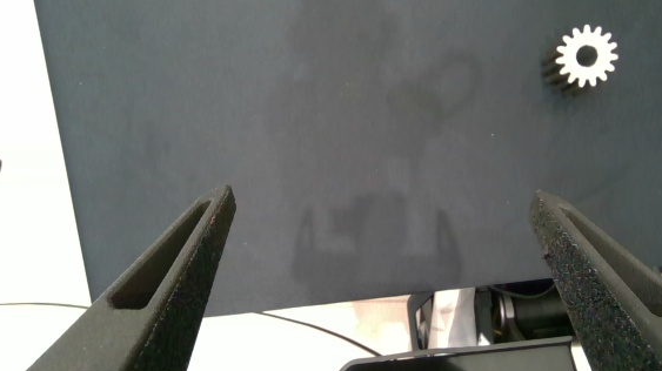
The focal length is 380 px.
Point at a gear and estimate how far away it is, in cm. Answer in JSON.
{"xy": [579, 63], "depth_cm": 27.7}
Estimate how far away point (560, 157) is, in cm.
29.4
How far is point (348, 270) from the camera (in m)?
0.308
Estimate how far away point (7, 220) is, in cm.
105.8
